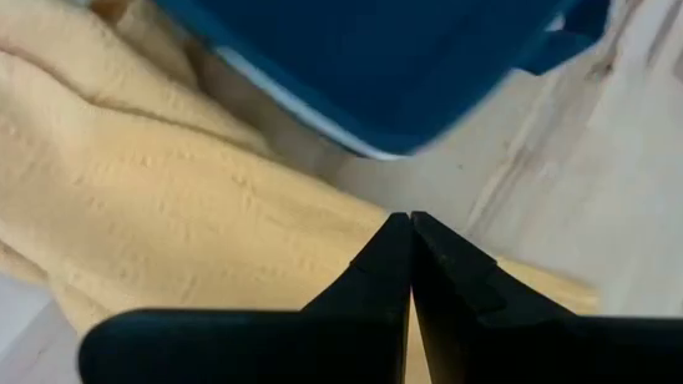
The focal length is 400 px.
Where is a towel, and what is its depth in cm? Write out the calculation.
Position in the image: (136, 205)
Opposite edges: (13, 275), (193, 74)
Span in pixels = √((193 − 13)² + (275 − 74)²) = 270 px
Physical span ≈ 14.4 cm
Depth = focal length × physical span ÷ span in pixels = 400 × 14.4 ÷ 270 = 21.3 cm
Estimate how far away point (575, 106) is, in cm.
31.9
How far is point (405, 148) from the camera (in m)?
0.121
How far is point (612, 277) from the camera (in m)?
0.293
